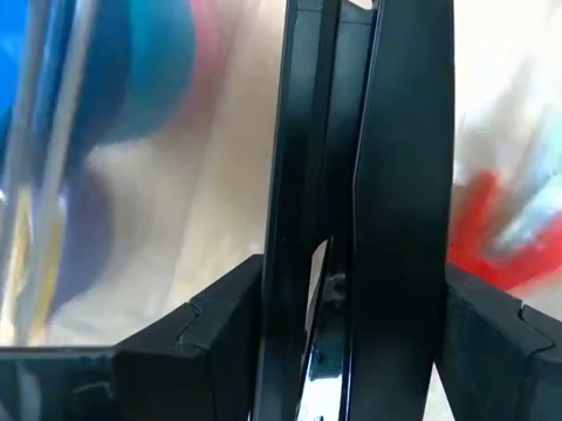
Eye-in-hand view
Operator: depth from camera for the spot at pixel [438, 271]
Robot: 0.084 meters
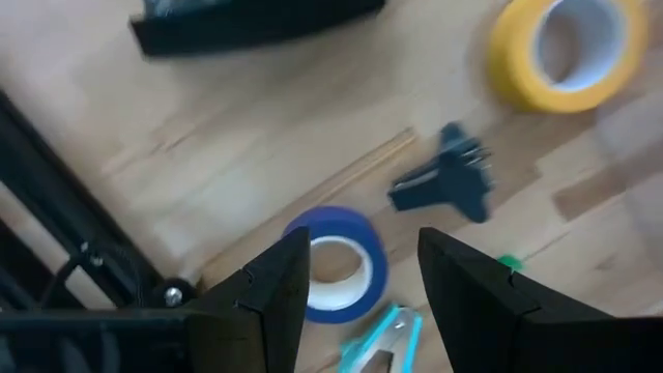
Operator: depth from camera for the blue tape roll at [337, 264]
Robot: 0.208 meters
